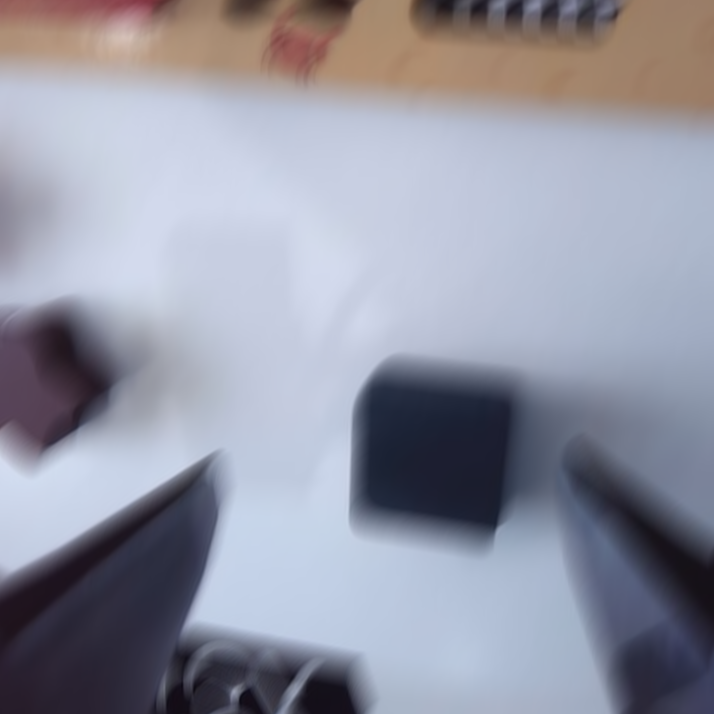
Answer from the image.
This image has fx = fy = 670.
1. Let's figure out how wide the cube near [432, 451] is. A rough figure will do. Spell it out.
Thirty-one millimetres
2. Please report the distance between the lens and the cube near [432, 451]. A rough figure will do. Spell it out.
One hundred thirty-five millimetres
